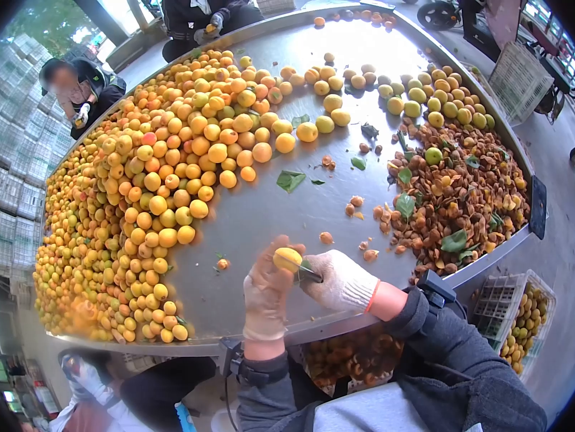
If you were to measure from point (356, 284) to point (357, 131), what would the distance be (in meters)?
0.375

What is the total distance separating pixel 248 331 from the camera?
27.6cm

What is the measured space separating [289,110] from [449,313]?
0.568m

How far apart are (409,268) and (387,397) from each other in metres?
0.249

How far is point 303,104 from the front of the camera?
1.759 ft

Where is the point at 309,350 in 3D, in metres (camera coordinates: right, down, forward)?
(0.069, 0.420, 0.601)

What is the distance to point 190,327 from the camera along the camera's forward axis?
0.445 metres

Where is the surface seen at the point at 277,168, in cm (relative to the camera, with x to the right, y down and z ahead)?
(-2.2, -10.8, 49.8)

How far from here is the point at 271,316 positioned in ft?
0.860

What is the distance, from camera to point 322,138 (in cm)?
49.5

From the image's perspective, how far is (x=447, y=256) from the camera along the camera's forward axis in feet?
1.121

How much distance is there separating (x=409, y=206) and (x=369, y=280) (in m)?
0.207

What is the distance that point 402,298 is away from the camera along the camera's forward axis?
262mm

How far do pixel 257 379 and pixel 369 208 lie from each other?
0.373m

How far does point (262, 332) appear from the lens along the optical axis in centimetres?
26.6

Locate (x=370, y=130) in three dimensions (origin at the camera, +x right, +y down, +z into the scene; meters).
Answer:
(0.196, -0.201, 0.470)

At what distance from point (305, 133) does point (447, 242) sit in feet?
1.233

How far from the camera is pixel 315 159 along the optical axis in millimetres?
484
